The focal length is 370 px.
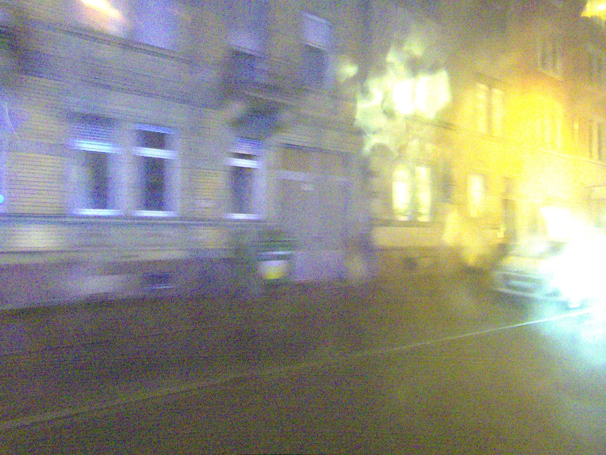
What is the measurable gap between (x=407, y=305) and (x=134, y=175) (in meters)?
6.55

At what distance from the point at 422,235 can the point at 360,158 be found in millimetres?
3502

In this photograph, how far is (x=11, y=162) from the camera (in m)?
6.74

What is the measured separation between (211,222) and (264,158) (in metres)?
2.20

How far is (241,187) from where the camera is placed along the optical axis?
9997 millimetres

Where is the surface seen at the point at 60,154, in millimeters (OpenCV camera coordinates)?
(-4805, -1382, 7148)

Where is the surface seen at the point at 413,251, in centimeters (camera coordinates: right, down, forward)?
(362, 76, 1247)

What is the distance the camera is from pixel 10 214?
21.7 ft

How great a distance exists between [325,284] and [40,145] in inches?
281

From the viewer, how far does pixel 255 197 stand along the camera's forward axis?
982 cm

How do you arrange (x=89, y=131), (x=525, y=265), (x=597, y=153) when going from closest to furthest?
(x=89, y=131)
(x=525, y=265)
(x=597, y=153)

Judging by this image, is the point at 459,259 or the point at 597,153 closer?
the point at 459,259

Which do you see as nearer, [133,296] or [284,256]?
[133,296]

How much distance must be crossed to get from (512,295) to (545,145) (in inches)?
507

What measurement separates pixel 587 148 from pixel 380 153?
1508cm

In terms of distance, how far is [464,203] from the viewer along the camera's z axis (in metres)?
14.4

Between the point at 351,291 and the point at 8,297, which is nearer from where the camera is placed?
the point at 8,297

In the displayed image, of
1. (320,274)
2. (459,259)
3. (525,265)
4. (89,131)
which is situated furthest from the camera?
(459,259)

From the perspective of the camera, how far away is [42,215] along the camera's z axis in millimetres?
6901

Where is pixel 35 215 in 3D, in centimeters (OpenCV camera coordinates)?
(-510, -22, 683)

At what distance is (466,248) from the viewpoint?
1431cm

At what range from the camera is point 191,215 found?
27.9 ft

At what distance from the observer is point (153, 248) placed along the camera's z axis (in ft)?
26.7
